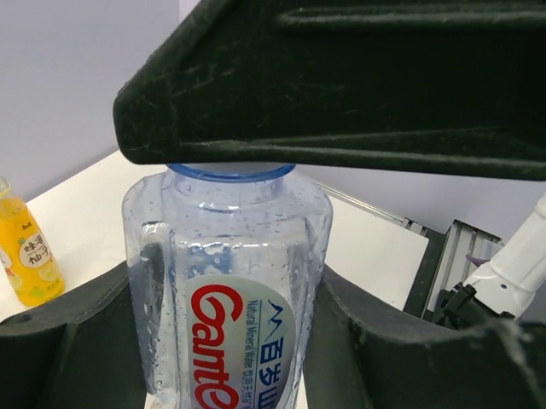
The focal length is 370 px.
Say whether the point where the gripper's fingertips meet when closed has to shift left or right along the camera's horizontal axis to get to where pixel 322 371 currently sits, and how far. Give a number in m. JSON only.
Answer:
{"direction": "right", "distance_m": 0.030}

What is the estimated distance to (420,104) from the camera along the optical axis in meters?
0.065

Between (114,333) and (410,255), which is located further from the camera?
(410,255)

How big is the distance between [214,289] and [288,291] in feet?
0.057

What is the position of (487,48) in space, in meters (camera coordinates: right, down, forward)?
(0.033, -0.024, 0.060)

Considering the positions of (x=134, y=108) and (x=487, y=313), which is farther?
(x=487, y=313)

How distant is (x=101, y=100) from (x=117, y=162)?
14.1 centimetres

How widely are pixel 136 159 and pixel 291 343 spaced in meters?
0.057

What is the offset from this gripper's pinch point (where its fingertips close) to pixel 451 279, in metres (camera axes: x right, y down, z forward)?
(0.341, 0.117, 0.547)

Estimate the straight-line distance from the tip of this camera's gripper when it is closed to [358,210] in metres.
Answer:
0.692

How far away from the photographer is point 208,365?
3.41 inches

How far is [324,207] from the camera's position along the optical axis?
96 mm

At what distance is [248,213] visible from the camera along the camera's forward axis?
8.1 centimetres

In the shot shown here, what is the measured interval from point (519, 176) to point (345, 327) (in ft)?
0.130

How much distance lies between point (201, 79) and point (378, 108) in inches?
1.21

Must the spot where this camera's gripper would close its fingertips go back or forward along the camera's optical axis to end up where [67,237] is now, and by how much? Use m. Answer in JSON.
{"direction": "forward", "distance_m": 0.495}

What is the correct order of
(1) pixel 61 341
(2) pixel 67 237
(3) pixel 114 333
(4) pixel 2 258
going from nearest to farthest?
(1) pixel 61 341
(3) pixel 114 333
(4) pixel 2 258
(2) pixel 67 237

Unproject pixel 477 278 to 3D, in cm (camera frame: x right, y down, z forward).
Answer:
(25.2, 9.2, 47.6)

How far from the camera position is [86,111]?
740mm

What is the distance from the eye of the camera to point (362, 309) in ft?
0.274

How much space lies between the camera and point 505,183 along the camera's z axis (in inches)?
28.46

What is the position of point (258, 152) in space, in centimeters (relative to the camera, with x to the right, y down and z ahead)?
(-0.3, -1.0, 6.8)

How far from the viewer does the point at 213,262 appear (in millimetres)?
76

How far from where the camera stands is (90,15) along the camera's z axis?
659mm

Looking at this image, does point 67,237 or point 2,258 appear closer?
point 2,258

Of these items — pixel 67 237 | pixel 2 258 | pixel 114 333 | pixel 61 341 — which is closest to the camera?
pixel 61 341
